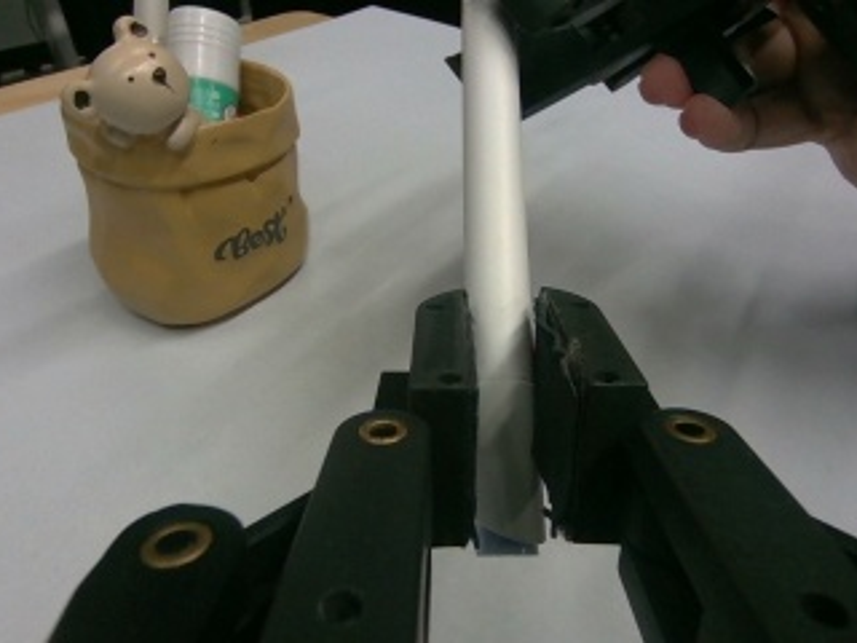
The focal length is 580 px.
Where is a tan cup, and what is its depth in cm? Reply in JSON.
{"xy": [196, 210], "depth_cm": 19.5}
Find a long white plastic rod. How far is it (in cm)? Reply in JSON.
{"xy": [507, 518], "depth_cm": 8.4}
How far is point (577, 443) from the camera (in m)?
0.075
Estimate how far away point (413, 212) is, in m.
0.300
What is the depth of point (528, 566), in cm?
16.5
